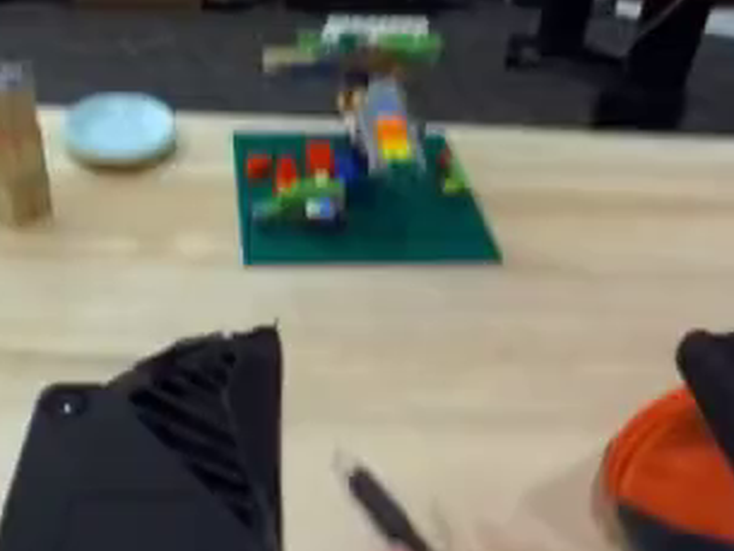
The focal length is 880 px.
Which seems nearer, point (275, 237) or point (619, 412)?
point (619, 412)

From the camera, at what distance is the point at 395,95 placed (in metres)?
0.55

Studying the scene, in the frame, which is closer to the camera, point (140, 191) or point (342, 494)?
point (342, 494)

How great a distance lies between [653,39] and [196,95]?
4.982ft

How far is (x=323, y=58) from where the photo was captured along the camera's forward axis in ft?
1.81

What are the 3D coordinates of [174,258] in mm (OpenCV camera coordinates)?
(-116, -10, 520)

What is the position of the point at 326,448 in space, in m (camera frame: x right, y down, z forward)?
(-0.020, 0.083, 0.418)

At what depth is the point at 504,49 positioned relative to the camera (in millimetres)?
3124

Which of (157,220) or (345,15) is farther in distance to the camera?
(345,15)

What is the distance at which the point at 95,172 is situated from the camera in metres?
0.59

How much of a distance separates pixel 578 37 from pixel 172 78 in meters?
1.35

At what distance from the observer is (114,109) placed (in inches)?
24.82

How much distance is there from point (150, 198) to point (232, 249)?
0.253 feet

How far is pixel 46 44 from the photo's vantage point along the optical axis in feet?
9.41

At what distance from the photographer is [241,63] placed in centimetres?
288.5

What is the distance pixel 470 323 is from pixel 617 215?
168 millimetres

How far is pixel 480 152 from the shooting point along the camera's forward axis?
2.176 feet
